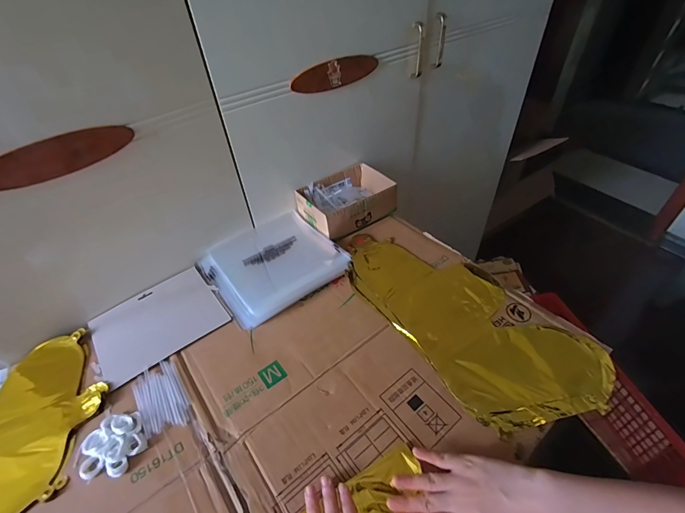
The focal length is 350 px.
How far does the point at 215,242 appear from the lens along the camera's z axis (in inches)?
27.53

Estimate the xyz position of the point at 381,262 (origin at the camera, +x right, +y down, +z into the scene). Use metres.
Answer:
(0.075, 0.012, 0.664)

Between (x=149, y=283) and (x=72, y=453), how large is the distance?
29.0 cm

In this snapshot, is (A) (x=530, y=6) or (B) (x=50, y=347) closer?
(B) (x=50, y=347)

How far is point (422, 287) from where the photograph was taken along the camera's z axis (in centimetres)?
61.6

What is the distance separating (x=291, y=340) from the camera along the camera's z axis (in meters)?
0.552

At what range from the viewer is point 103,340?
0.576 metres

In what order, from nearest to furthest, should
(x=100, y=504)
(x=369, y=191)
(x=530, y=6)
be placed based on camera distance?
1. (x=100, y=504)
2. (x=369, y=191)
3. (x=530, y=6)

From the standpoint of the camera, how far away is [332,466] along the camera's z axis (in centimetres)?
42.7

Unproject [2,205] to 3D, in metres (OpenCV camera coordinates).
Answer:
(-0.482, -0.072, 0.493)

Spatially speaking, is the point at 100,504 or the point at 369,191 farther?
the point at 369,191

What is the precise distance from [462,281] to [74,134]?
0.628m

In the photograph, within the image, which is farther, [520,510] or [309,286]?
[309,286]

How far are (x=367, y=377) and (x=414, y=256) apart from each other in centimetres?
26.3

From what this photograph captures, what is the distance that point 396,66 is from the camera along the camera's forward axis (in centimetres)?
76.3

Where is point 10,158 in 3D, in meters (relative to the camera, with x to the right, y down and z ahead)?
(-0.414, -0.122, 0.434)

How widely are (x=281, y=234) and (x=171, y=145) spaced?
0.258 metres

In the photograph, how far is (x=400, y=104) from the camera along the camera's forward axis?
32.18 inches

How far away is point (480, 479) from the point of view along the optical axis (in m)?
0.385

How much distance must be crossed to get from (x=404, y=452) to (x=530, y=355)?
0.812ft

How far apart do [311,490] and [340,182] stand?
1.955 feet

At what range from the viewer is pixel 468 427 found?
17.98 inches

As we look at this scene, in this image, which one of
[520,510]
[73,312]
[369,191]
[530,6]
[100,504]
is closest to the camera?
[520,510]
